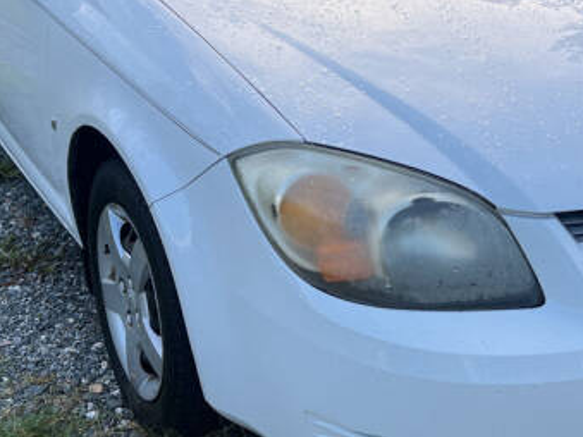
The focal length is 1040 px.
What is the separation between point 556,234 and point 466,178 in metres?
0.18

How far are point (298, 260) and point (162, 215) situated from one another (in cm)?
40

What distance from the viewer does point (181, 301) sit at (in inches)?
83.4

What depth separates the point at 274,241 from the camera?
1.86 metres

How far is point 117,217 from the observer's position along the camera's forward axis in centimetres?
248

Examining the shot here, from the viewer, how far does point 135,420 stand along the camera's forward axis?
263 centimetres

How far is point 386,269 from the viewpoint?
1.80 metres

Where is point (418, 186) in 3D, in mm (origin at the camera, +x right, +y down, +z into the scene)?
(225, -56, 1819)

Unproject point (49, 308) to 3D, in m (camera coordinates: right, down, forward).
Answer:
(-0.73, 0.27, 3.18)

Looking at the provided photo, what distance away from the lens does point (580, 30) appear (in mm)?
2236

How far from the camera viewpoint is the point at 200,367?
2123 mm

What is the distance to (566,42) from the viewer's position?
218 cm

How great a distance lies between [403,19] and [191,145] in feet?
1.88

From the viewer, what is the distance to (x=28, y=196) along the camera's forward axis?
3.97 m

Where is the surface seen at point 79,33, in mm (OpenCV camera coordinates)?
(-502, -441, 2510)
